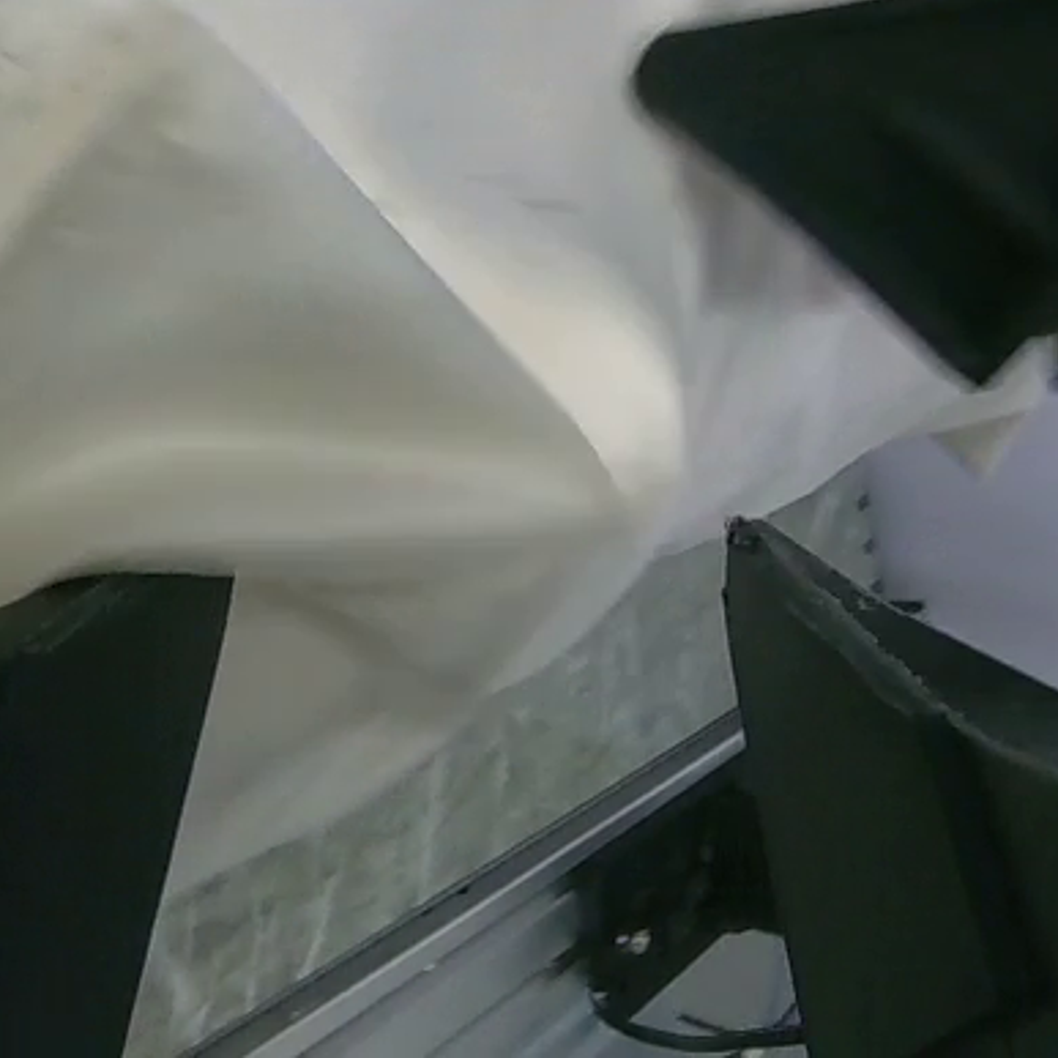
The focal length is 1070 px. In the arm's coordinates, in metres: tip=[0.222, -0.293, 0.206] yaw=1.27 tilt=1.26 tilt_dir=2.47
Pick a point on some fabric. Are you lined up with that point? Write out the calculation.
Fabric: at (159, 181)
Spot straight below the gripper: (475, 536)
Error right in the image ~ -0.048 m
Error up in the image ~ 0.039 m
Image right, in the arm's axes = (cos(yaw), sin(yaw)) = (cos(1.27), sin(1.27)) = (0.296, 0.955)
Image up, in the arm's axes = (-sin(yaw), cos(yaw)) = (-0.955, 0.296)
Move = error right * image right + error up * image up = -0.048 * (0.296, 0.955) + 0.039 * (-0.955, 0.296) = (-0.051, -0.034) m
New position = tip + move = (0.222, -0.293) + (-0.051, -0.034) = (0.171, -0.327) m
Length of the move = sqrt((-0.051)**2 + (-0.034)**2) = 0.061 m
Lined up (within 0.02 m)? 0.061 >= 0.02, so no
